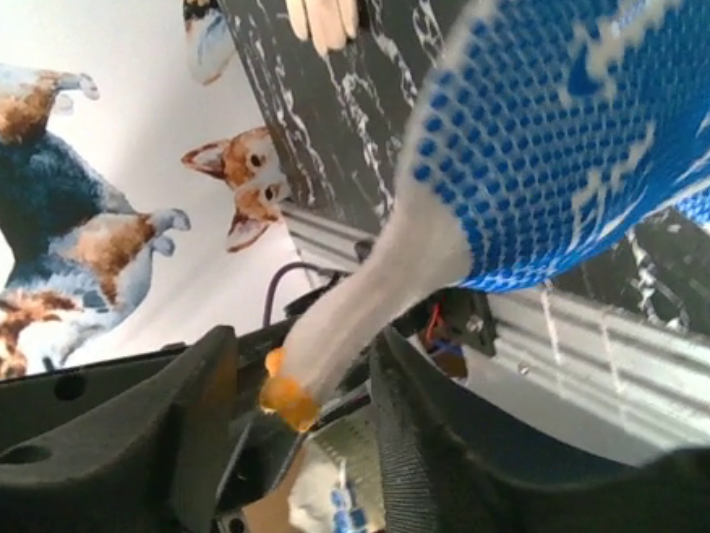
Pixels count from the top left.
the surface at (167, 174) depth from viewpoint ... 30 inches
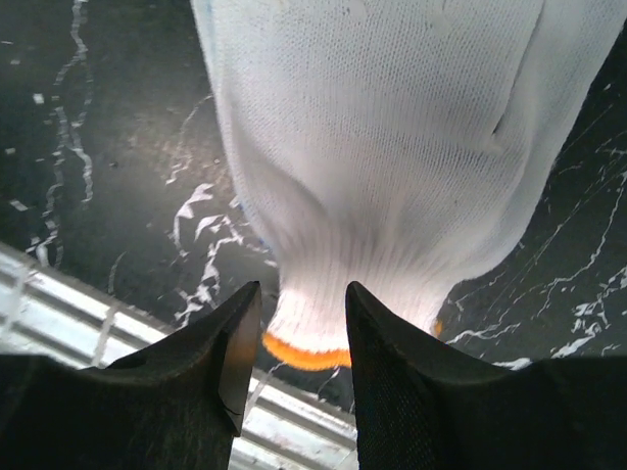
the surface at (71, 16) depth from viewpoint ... 6 inches
